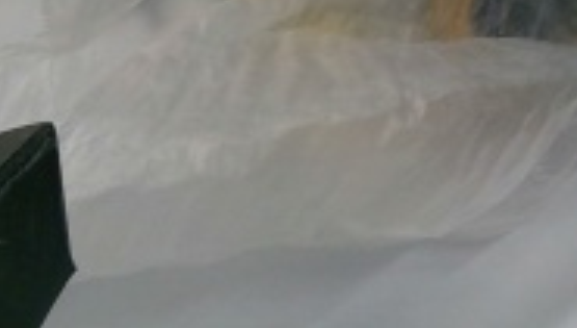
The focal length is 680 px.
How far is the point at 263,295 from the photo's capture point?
0.739 ft

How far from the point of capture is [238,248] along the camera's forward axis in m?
0.238

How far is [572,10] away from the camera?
278mm

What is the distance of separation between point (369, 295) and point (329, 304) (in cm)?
1.4

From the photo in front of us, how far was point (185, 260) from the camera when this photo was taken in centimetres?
23.4

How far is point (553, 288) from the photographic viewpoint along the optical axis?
0.231 metres

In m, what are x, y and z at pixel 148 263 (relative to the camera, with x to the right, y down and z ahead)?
(-0.047, 0.033, 0.229)

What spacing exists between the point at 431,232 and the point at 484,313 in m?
0.036

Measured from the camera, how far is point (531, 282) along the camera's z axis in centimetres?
23.3

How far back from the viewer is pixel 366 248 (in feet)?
0.795

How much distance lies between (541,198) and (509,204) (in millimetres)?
13

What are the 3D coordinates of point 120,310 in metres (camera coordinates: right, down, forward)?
(-0.053, 0.046, 0.217)

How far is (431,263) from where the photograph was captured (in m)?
0.238

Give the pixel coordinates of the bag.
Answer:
(282, 29)
